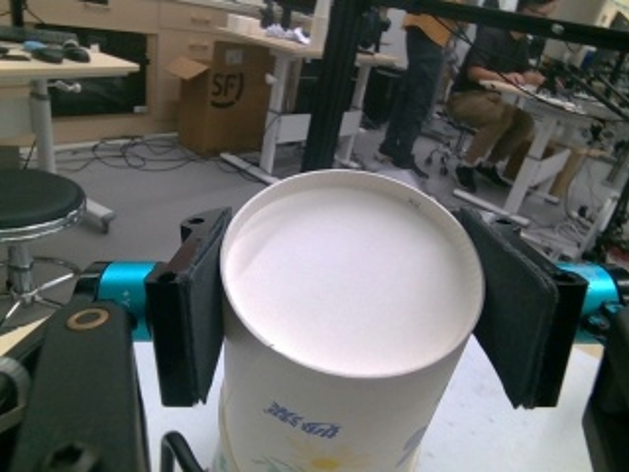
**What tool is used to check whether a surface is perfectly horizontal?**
A spirit level

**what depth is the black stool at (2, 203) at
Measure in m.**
Around 0.93 metres.

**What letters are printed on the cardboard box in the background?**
SF

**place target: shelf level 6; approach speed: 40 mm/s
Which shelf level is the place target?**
The place target is shelf level 6.

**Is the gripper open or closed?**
It is open, with its two jaws apart on either side of a white paper container.

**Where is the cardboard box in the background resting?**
The cardboard box is on the floor.

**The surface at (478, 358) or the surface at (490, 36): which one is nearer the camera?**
The surface at (478, 358).

